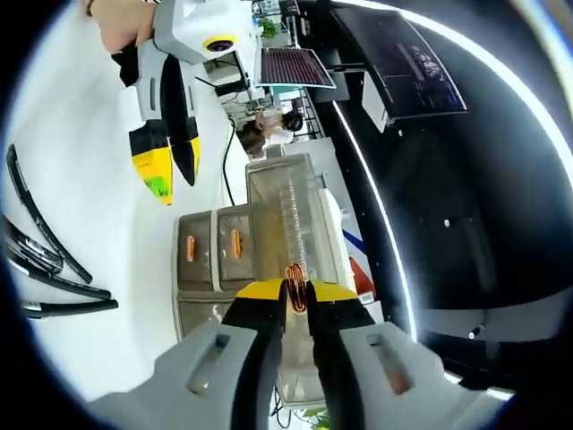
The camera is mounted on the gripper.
Question: Pick the farther one: pixel (328, 184) or pixel (419, 177).
Answer: Pixel (328, 184).

Question: Kindly provide the distance between pixel (195, 324) and pixel (434, 158).
Answer: Approximately 297.6 cm.

Question: What is the Euclidean distance between pixel (384, 47) and pixel (186, 275)?
Answer: Approximately 85.5 cm.

